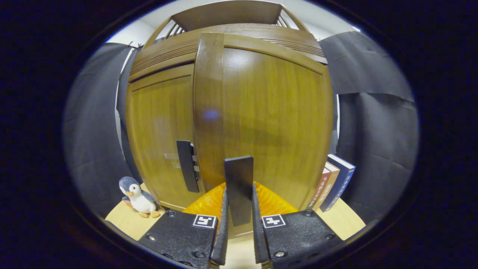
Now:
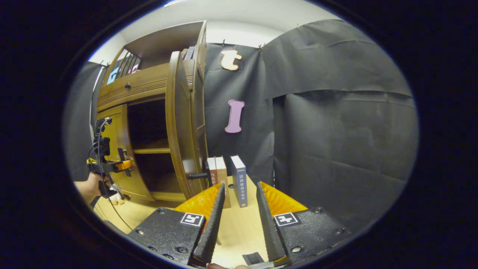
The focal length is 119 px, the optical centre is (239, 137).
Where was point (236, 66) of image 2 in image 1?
hidden
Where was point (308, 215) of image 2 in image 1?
on the gripper
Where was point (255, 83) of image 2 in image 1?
hidden
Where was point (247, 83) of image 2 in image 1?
hidden
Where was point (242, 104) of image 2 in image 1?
hidden
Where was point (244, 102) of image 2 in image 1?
hidden
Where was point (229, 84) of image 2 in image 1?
hidden
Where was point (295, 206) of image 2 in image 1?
on the gripper
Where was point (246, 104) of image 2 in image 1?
hidden
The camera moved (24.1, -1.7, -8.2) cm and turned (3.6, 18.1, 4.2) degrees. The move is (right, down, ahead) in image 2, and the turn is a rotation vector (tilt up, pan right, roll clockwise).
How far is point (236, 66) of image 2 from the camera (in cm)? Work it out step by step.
In image 1: hidden, so can't triangulate
Estimated depth ≈ 78.9 cm
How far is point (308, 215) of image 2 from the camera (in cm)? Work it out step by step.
In image 1: it moves with the camera, so can't triangulate
Estimated depth ≈ 5.6 cm
